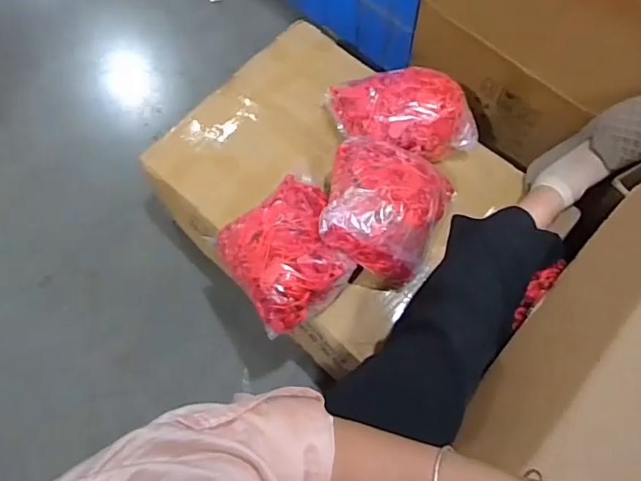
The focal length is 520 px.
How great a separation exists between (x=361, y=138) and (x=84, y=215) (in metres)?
0.724

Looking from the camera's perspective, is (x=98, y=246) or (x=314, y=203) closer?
(x=314, y=203)

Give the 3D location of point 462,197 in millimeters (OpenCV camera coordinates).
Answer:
(239, -73, 901)

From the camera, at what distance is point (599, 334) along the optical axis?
2.089 feet

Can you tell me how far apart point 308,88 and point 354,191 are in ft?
1.157

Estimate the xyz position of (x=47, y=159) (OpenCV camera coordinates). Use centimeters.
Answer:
(-64.3, -19.0, 120.4)

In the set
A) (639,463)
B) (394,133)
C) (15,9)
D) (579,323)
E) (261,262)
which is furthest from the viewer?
(15,9)

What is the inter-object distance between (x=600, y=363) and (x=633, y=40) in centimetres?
48.8

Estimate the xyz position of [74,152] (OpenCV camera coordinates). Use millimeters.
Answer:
(-584, -209, 1217)

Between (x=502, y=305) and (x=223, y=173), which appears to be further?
(x=223, y=173)

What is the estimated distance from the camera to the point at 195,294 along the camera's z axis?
3.593ft

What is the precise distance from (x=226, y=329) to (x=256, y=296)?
12.89 inches

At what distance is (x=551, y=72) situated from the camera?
3.050 feet

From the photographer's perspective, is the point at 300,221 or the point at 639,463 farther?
the point at 300,221

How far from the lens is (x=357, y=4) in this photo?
1257 millimetres

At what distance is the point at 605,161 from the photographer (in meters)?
0.826

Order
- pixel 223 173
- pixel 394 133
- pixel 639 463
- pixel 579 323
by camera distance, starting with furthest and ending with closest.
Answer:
pixel 223 173
pixel 394 133
pixel 579 323
pixel 639 463

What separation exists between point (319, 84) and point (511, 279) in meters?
0.516

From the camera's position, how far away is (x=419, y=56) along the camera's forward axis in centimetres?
119.5

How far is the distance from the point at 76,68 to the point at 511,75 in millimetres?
1226

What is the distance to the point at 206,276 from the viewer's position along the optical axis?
3.644 ft

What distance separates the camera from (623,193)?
31.89 inches

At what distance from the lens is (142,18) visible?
63.00 inches
